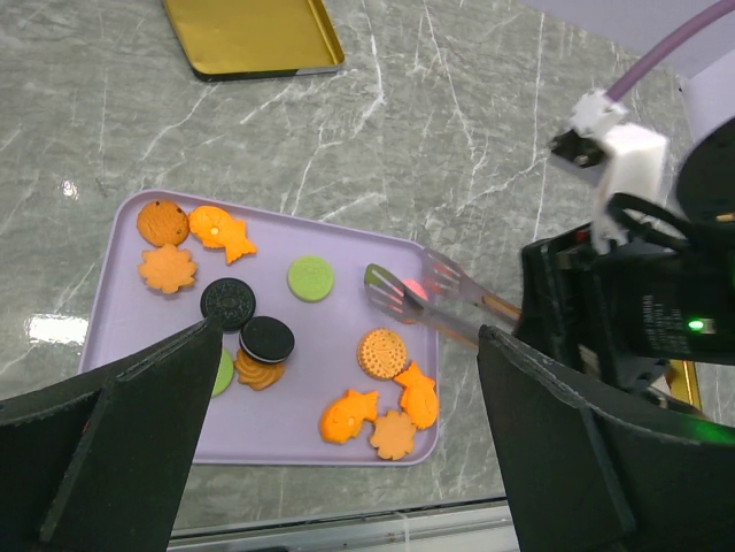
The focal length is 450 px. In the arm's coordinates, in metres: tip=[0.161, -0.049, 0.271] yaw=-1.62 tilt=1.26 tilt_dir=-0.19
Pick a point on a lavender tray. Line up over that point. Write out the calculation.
Lavender tray: at (126, 311)
Where the gripper would land: (233, 396)
Error right in the image ≈ -0.091 m
Error up in the image ≈ 0.062 m
Image right, in the arm's axes = (cos(yaw), sin(yaw)) = (cos(-1.62), sin(-1.62)) = (-0.049, -0.999)
Image up, in the arm's axes = (-sin(yaw), cos(yaw)) = (0.999, -0.049)
Move = error right × image right + error up × image up = -0.091 × (-0.049, -0.999) + 0.062 × (0.999, -0.049) = (0.066, 0.088) m
Goal = tip + move = (0.161, -0.049) + (0.066, 0.088) = (0.227, 0.039) m
Distance to move = √(0.066² + 0.088²) = 0.110 m
Lined up before moving (within 0.02 m)? 0.110 ≥ 0.02, so no
